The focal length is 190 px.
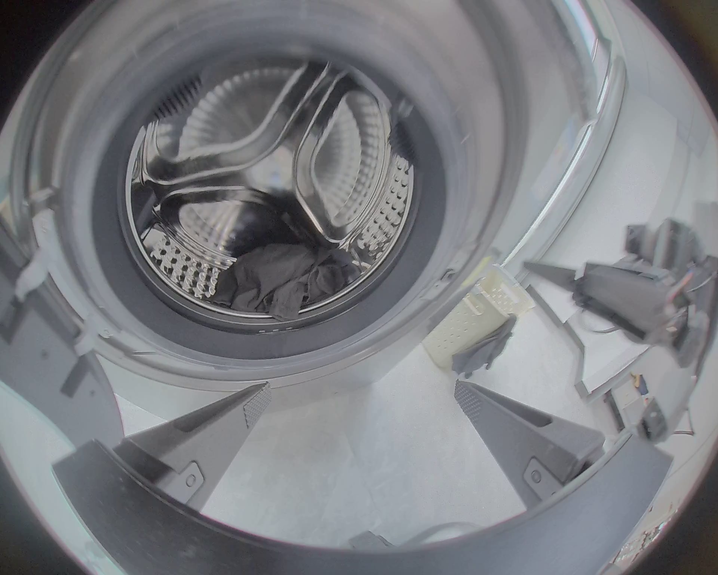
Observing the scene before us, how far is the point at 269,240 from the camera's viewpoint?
0.430 meters

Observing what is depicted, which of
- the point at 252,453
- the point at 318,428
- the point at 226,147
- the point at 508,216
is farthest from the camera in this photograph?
the point at 318,428

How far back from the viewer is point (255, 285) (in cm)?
30.0

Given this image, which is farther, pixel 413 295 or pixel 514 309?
pixel 514 309

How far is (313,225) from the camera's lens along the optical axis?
1.437ft

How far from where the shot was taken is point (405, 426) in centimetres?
50.5

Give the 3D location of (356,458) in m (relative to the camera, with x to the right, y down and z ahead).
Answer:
(-0.006, 0.445, 0.407)

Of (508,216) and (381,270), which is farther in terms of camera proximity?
(381,270)

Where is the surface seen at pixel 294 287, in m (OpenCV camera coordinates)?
(-0.098, 0.000, 0.290)

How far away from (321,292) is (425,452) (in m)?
0.569

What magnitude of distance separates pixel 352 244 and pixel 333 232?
0.201 feet

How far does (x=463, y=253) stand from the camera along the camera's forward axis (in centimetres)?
21.2

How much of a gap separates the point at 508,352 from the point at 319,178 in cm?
124.5

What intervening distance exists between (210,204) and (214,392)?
34.3 cm

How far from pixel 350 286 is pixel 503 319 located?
1.513ft

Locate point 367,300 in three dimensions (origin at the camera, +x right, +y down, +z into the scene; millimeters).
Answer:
(13, 19, 279)

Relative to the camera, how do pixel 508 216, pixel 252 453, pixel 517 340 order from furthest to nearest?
pixel 517 340
pixel 252 453
pixel 508 216

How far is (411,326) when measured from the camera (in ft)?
0.999

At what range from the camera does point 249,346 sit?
0.230 m

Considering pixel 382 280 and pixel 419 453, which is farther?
pixel 419 453

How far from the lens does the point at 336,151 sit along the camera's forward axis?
334 millimetres

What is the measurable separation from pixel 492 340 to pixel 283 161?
0.703 meters

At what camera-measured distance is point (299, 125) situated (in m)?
0.260
